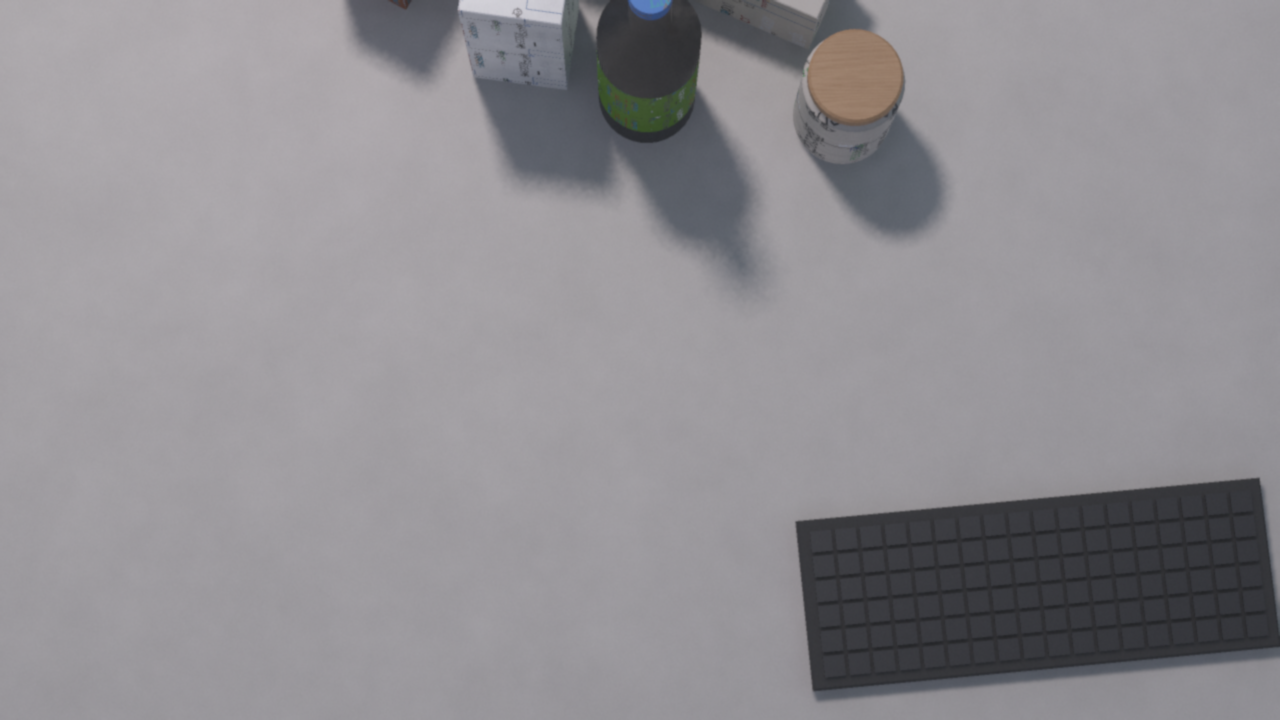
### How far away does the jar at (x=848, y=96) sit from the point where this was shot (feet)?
About 6.5 ft

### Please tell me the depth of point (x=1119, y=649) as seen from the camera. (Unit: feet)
About 6.7 ft

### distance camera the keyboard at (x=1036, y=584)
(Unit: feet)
About 6.8 ft

